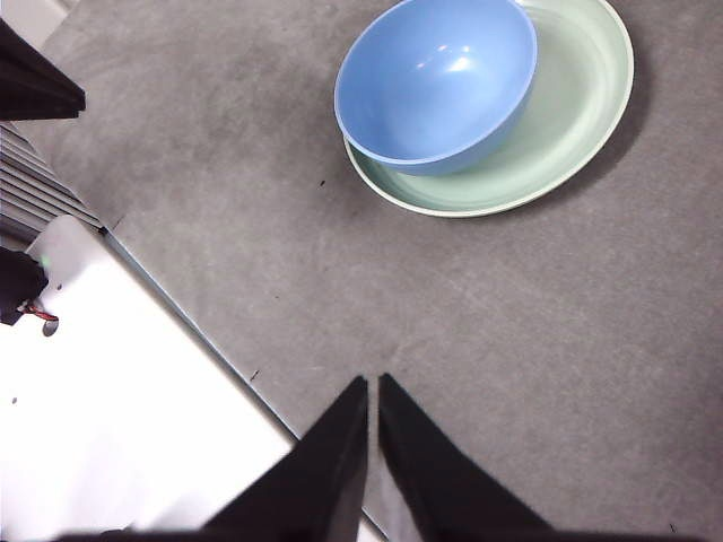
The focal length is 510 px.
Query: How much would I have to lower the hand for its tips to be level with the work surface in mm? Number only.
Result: 201
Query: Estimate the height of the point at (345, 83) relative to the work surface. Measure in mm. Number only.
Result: 55
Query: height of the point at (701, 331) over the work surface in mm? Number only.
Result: 0
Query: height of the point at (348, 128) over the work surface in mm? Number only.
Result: 51
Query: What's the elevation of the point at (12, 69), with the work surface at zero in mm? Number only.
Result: 210
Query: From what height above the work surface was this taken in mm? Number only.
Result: 319
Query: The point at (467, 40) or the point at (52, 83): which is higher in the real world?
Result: point at (52, 83)
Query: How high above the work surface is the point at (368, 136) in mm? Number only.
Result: 33
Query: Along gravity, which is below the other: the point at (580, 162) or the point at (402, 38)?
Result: point at (580, 162)
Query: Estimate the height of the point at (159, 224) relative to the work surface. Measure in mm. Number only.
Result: 0
